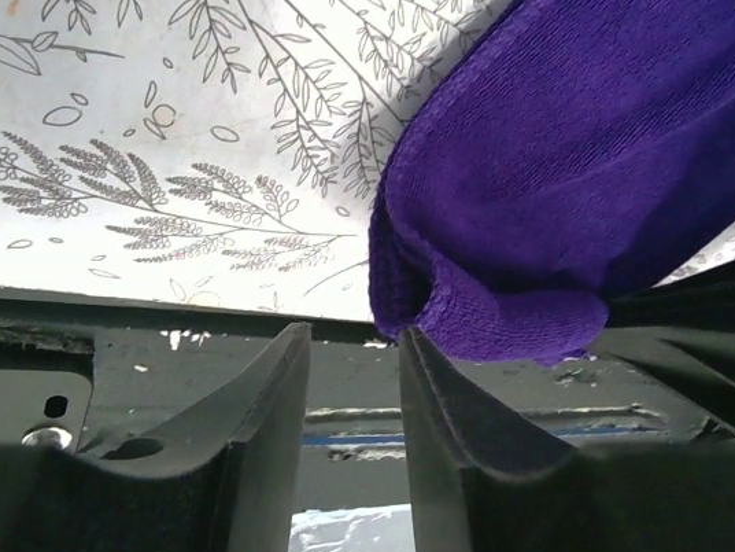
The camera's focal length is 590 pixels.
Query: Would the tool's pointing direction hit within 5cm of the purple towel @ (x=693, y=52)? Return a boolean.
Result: false
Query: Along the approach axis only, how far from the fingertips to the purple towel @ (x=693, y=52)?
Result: Looks like 8.7cm.
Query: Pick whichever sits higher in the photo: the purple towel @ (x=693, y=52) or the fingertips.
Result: In the photo, the purple towel @ (x=693, y=52) appears higher than the fingertips.
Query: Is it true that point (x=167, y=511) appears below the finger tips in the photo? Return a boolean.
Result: True.
